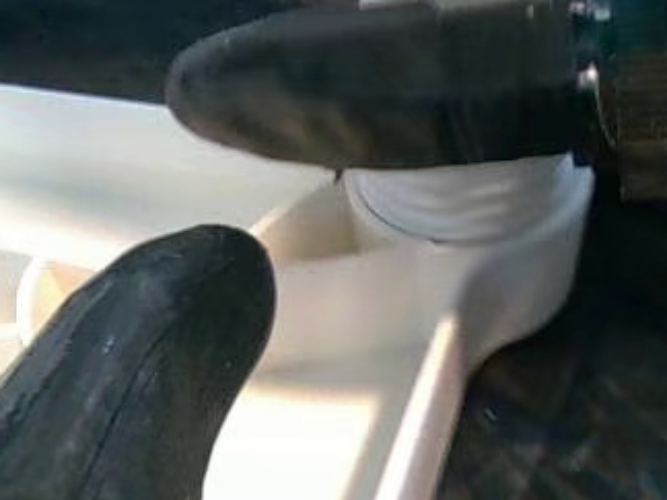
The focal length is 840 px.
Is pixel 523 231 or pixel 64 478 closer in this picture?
pixel 64 478

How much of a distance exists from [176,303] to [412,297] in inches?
4.48

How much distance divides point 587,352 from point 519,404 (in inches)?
0.82

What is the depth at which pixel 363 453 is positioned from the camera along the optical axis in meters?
0.179

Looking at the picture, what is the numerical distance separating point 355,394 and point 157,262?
114 mm

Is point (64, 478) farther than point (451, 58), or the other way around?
point (451, 58)

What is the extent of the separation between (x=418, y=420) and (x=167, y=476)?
0.095 meters

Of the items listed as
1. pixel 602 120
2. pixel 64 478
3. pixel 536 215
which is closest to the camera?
pixel 64 478

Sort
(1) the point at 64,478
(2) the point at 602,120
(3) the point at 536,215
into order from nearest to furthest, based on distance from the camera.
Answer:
1. (1) the point at 64,478
2. (2) the point at 602,120
3. (3) the point at 536,215

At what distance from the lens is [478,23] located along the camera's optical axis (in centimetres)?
13.1

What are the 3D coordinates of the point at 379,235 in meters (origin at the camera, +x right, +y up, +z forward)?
(0.011, 0.003, 0.186)

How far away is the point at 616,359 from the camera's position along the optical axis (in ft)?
0.605

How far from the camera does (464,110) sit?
13.4cm

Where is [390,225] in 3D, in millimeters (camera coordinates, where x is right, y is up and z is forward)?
(13, 5, 184)

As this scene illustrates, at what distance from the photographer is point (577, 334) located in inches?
7.56

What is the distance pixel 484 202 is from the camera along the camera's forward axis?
171mm

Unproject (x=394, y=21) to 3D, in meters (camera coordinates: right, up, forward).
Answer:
(0.010, 0.037, 0.136)

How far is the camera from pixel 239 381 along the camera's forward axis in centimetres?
9.5

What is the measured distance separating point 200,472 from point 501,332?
4.69 inches

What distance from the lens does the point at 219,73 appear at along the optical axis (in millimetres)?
145

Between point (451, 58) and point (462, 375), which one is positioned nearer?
point (451, 58)

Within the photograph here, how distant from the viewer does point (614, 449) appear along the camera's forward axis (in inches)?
6.66

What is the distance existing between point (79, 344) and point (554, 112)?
8.7 centimetres
